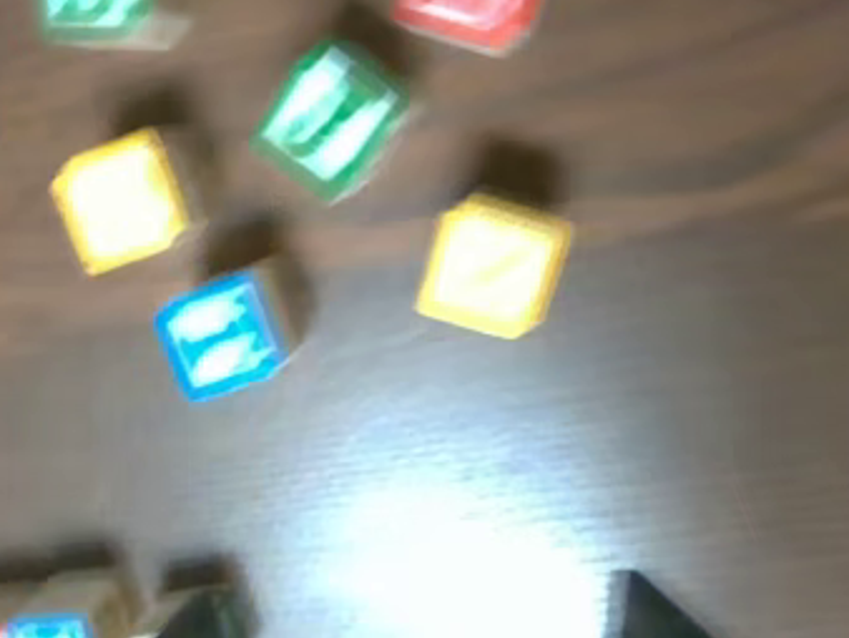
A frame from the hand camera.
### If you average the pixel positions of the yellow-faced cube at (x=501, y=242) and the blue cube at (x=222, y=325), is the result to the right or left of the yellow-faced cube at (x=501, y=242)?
Left.

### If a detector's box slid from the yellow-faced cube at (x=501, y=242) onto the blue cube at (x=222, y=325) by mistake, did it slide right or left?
Left.

